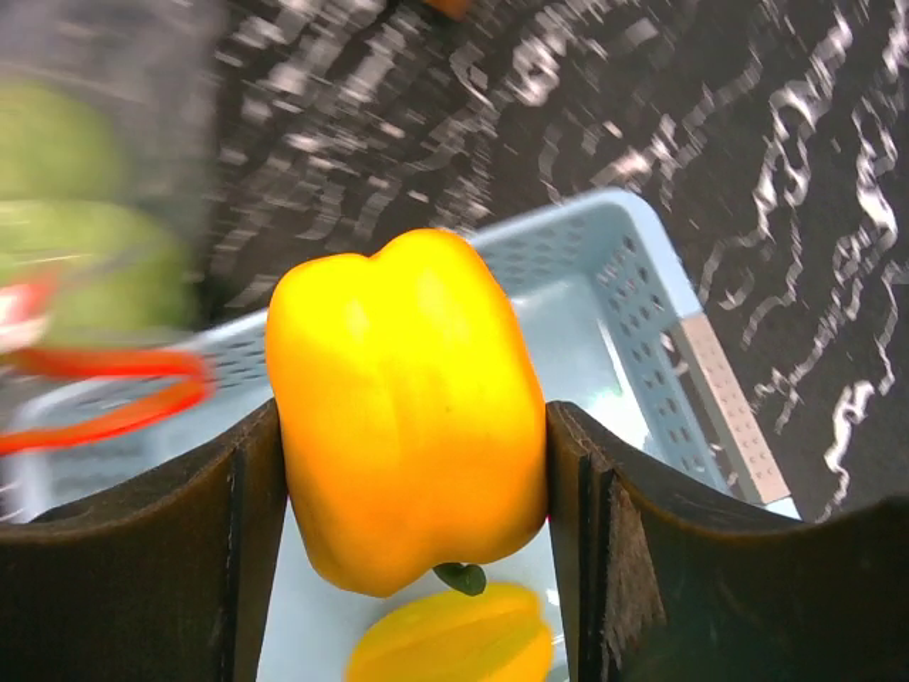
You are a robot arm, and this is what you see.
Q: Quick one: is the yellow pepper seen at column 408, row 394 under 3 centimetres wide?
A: no
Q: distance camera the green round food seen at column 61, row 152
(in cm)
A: It's about 29.5 centimetres away.
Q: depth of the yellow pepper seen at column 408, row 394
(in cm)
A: 11.4 centimetres.
